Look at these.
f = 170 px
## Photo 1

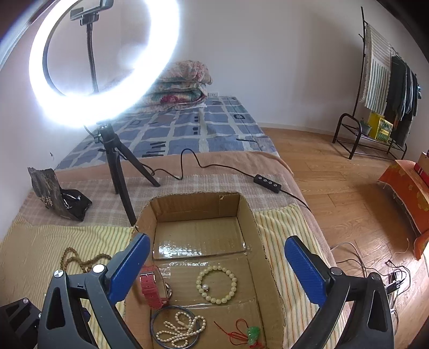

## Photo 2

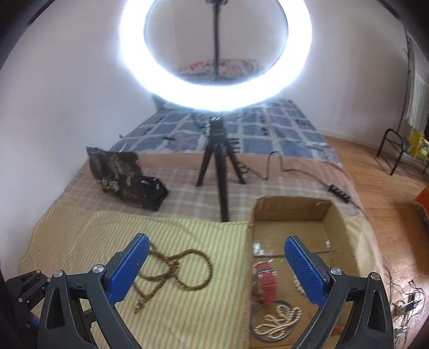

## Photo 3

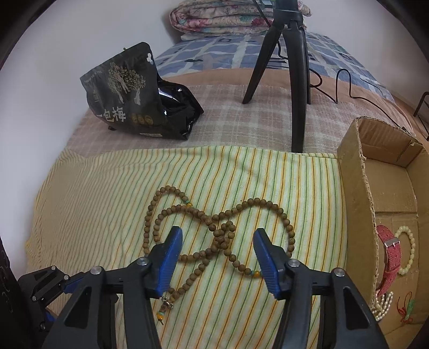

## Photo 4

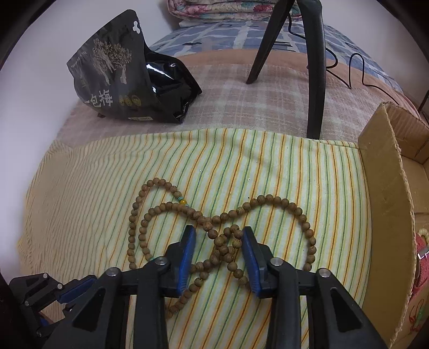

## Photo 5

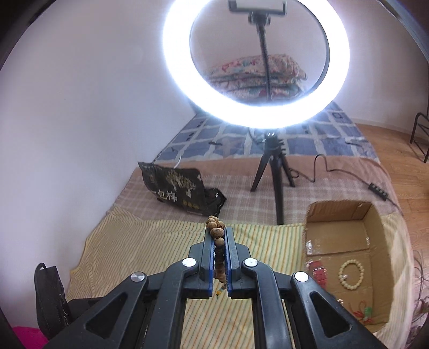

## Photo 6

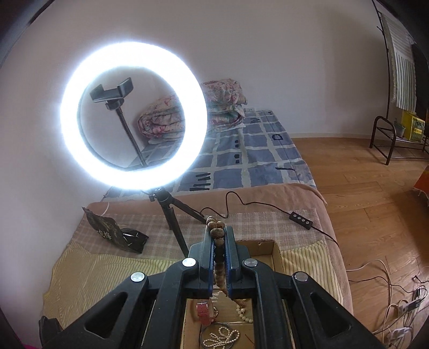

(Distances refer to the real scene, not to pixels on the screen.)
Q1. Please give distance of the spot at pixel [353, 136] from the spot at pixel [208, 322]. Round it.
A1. 204 centimetres

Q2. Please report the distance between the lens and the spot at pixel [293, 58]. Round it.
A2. 99 centimetres

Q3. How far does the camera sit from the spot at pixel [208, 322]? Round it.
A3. 22 centimetres

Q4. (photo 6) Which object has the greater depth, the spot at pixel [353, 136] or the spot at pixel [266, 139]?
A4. the spot at pixel [353, 136]

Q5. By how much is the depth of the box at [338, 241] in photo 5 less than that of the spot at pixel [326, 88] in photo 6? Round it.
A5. 83 centimetres

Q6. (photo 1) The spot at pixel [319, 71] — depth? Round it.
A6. 111 centimetres

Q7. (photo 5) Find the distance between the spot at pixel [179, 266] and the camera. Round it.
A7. 7 centimetres

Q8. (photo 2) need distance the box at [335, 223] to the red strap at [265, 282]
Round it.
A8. 18 centimetres

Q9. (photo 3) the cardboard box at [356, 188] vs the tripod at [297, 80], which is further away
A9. the tripod

